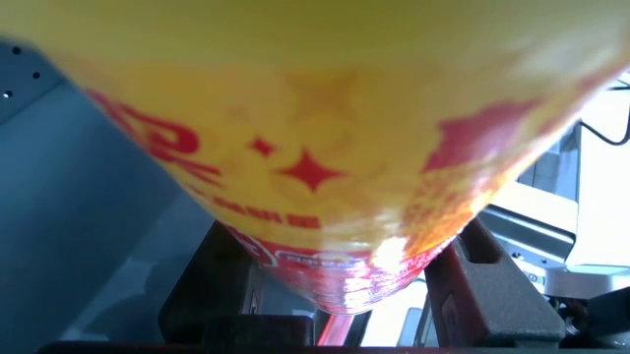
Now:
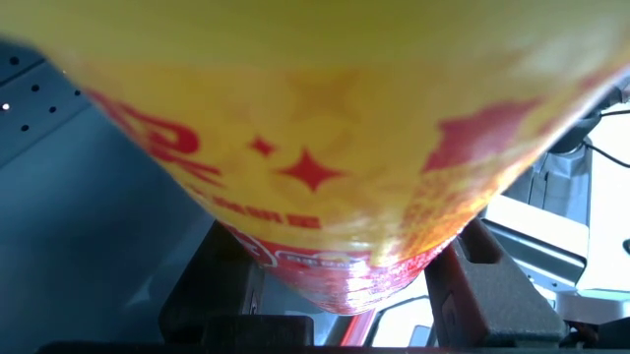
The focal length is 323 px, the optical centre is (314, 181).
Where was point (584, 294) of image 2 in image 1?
[573, 270]
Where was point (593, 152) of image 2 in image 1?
[582, 128]
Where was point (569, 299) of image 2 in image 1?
[559, 275]
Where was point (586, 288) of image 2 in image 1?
[575, 264]
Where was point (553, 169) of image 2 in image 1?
hidden
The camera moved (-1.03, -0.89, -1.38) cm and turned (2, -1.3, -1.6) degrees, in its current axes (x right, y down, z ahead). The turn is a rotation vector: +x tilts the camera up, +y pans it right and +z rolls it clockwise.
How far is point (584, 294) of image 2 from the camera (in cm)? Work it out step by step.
Match in image 1: (573, 270)
Lens distortion: small
Without the rotation = (573, 270) rotated by (-2, 1.3, 1.6) degrees = (585, 292)
Shift in y = 292 - 294 = -2 px, too small to triangulate
Depth by eye ≈ 38.1 cm
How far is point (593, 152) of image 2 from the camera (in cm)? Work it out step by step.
Match in image 1: (582, 128)
Lens distortion: small
Without the rotation = (582, 128) rotated by (-2, 1.3, 1.6) degrees = (595, 146)
Shift in y = 146 - 152 = -6 px, too small to triangulate
Depth by eye ≈ 48.5 cm
